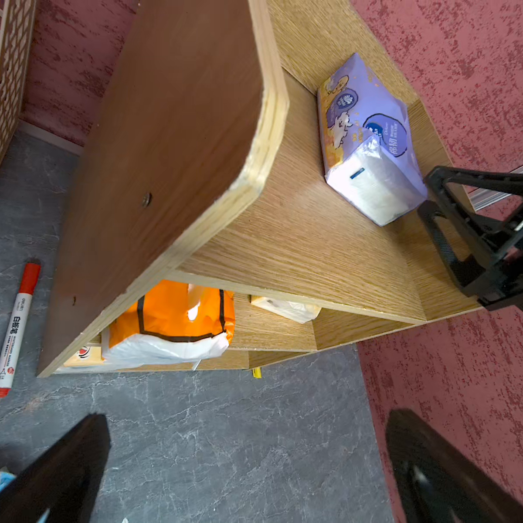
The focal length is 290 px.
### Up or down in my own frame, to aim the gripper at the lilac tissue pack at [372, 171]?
up

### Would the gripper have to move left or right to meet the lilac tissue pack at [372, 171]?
right

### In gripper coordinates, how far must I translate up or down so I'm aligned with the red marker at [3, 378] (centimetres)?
15.9 down

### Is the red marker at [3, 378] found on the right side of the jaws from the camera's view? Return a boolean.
false

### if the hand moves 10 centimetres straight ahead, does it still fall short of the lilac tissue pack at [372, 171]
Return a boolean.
true

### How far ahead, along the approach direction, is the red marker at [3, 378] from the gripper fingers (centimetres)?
16.3

